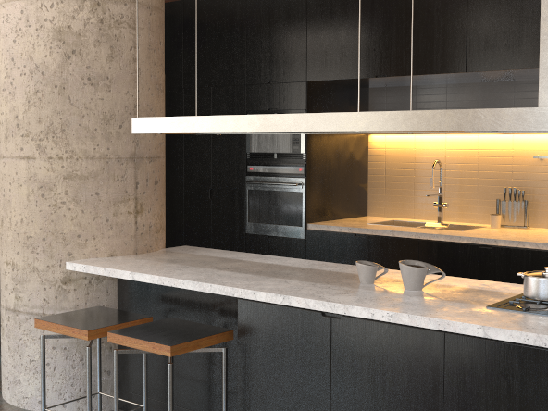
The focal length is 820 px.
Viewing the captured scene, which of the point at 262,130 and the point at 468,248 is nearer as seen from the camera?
the point at 262,130

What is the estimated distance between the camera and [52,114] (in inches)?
191

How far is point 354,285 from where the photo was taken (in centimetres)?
406

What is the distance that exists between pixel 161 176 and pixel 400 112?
2.15 m

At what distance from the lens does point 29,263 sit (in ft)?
16.3

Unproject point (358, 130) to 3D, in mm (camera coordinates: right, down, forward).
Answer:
(385, -344, 3744)

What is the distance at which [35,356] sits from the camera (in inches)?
196

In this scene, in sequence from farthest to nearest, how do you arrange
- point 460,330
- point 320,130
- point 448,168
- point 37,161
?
point 448,168, point 37,161, point 320,130, point 460,330

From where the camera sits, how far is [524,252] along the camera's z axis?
592 cm

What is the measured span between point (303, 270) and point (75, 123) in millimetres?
1622

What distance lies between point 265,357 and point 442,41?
3314 millimetres

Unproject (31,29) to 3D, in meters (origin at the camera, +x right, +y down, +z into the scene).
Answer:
(-1.45, -1.05, 4.84)

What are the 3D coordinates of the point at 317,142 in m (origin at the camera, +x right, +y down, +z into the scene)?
(0.37, -0.55, 7.18)

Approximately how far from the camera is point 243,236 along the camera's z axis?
754cm

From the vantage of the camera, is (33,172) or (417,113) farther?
(33,172)

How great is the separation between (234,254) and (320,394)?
5.35 ft

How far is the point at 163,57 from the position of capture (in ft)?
17.5

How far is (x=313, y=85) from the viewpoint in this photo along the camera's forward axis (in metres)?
7.09

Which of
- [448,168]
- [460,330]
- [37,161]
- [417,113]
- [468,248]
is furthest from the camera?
[448,168]

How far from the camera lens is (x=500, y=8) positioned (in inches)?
233

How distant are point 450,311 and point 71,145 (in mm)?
2522

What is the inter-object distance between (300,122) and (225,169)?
3738 millimetres

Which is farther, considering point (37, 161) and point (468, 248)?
point (468, 248)
